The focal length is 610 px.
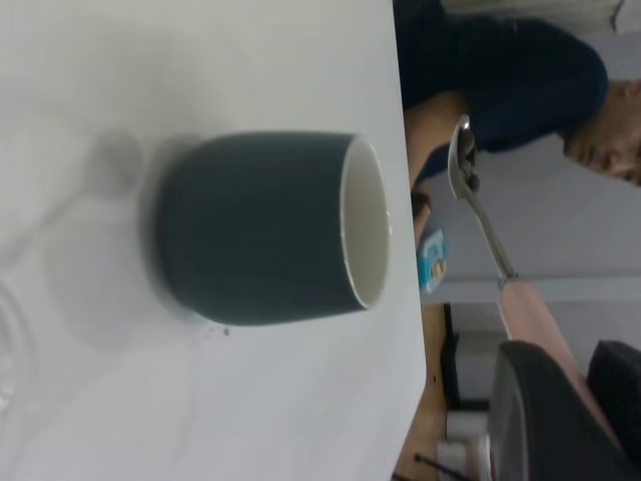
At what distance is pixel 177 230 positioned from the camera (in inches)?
10.31

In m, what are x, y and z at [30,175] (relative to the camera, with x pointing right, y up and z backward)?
(-0.101, 0.024, -0.211)

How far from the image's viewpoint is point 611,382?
0.356 feet

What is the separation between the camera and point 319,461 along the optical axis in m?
0.45

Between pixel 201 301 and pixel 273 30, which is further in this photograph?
pixel 273 30

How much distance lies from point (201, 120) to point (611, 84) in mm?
943

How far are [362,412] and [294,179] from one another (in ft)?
1.18

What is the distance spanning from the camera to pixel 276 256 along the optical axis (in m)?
0.25

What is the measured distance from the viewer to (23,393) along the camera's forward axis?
0.20 m

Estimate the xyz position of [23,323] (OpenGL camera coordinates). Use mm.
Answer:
(-100, -25, -205)

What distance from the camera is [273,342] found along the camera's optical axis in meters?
0.38

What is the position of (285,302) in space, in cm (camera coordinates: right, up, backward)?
(-1.8, -2.3, -25.9)

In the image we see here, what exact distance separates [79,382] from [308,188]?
0.11 metres

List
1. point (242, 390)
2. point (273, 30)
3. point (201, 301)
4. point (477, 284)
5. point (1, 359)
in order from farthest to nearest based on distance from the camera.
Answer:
point (477, 284) → point (273, 30) → point (242, 390) → point (201, 301) → point (1, 359)

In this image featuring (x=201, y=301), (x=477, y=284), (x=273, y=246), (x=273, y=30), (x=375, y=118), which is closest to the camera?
(x=273, y=246)

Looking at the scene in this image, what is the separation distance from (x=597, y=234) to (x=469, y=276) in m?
0.37

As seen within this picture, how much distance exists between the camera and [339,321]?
0.51m

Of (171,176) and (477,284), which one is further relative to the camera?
(477,284)

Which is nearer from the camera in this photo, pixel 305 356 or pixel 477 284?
pixel 305 356

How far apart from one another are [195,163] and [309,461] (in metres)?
0.26

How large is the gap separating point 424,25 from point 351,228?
89.3 centimetres

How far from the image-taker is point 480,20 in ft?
3.48

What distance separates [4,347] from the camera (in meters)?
0.20
